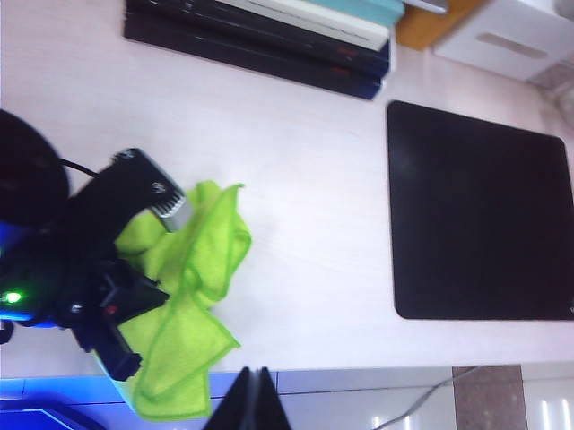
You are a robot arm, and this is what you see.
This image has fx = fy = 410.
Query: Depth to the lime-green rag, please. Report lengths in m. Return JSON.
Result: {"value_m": 0.335}
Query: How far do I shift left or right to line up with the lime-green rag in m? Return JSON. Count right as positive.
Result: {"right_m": -0.086}
